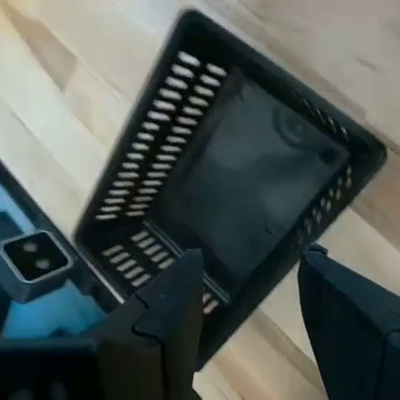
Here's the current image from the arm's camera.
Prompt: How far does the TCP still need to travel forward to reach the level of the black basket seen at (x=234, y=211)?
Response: Roughly 11.4 cm

